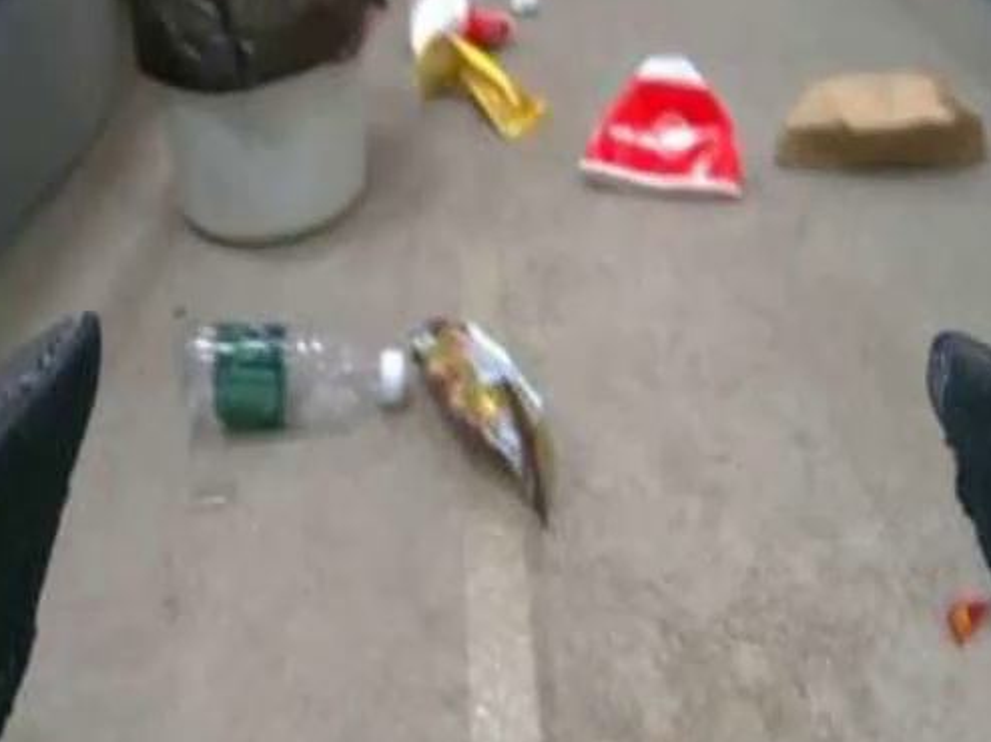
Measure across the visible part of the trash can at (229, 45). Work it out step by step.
True size ≈ 21.7 cm
Edge pixels: (140, 61), (367, 21)
Size in pixels = √((367 - 140)² + (61 - 21)²) = 230 px
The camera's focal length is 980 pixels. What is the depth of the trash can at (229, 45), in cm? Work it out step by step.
Distance = focal length × true size / size in pixels = 980 × 21.7 / 230 = 92.5 cm
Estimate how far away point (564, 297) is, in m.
0.86
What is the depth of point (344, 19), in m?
0.92
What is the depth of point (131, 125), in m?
1.25
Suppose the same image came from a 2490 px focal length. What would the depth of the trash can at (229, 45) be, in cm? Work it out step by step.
Distance = focal length × true size / size in pixels = 2490 × 21.7 / 230 = 234.9 cm
